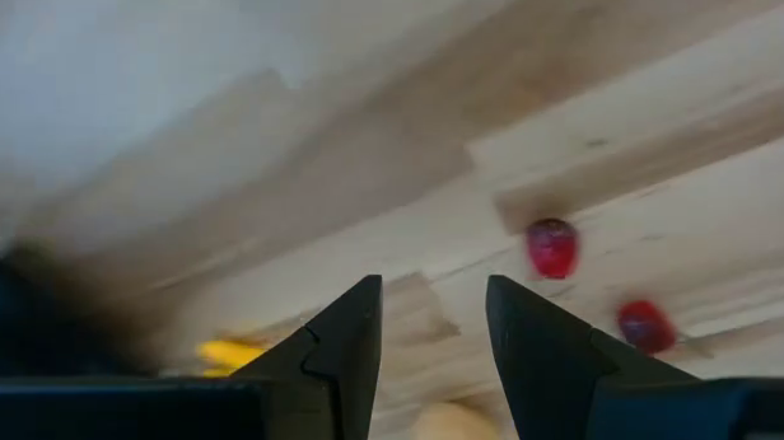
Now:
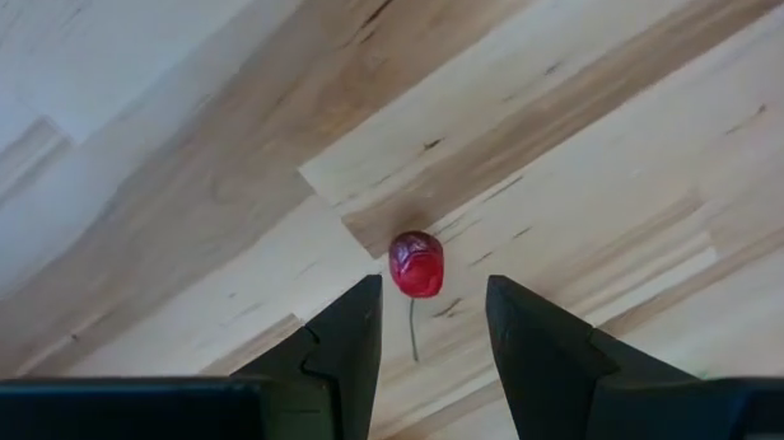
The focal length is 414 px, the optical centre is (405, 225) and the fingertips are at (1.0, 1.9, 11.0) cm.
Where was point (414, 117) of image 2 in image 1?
[587, 116]
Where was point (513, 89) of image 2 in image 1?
[696, 102]
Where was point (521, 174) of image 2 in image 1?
[669, 184]
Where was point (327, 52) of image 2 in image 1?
[529, 45]
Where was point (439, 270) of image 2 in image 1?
[572, 256]
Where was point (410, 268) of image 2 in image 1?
[551, 251]
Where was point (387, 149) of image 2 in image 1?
[553, 141]
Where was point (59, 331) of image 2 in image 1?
[205, 254]
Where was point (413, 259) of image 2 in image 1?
[555, 244]
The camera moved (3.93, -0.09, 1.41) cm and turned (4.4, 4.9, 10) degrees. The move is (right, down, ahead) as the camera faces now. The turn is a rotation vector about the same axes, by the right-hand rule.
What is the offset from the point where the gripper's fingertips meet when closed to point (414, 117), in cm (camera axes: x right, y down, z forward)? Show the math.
Match in image 1: (587, 116)
Lens distortion: small
Without the rotation = (587, 116) rotated by (-4.4, -4.9, -10) degrees = (526, 127)
Disparity in x = 526 - 414 = 112 px
Pixels from centre = 526 - 405 = 121 px
Depth = (focal length × move right - pixels from centre × move ahead) / disparity = (414 × 3.93 - 121 × 1.41) / 112 = (1627.02 - 170.61) / 112 = 1456.41 / 112 = 13.0 cm
Right of the camera = (x - centre x) × depth / focal length = (414 - 405) × 13.0 / 414 = 0.3 cm
Down from the camera = (y - centre y) × depth / focal length = (117 - 225) × 13.0 / 414 = -3.4 cm
From the fingertips = (right, down, depth) - fingertips = (0.3, -3.4, 13.0) - (1.0, 1.9, 11.0) = (-0.7, -5.3, 2.0) cm
Between the fingers? no
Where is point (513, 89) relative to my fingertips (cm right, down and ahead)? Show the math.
Match in image 1: (696, 102)
Lens distortion: small
Without the rotation = (696, 102) rotated by (-4.4, -4.9, -10) degrees = (620, 99)
Disparity in x = 620 - 513 = 107 px
Pixels from centre = 620 - 405 = 215 px
Depth = (focal length × move right - pixels from centre × move ahead) / disparity = (414 × 3.93 - 215 × 1.41) / 107 = (1627.02 - 303.15) / 107 = 1323.87 / 107 = 12.4 cm
Right of the camera = (x - centre x) × depth / focal length = (513 - 405) × 12.4 / 414 = 3.2 cm
Down from the camera = (y - centre y) × depth / focal length = (89 - 225) × 12.4 / 414 = -4.1 cm
From the fingertips = (right, down, depth) - fingertips = (3.2, -4.1, 12.4) - (1.0, 1.9, 11.0) = (2.2, -6.0, 1.4) cm
Between the fingers? no
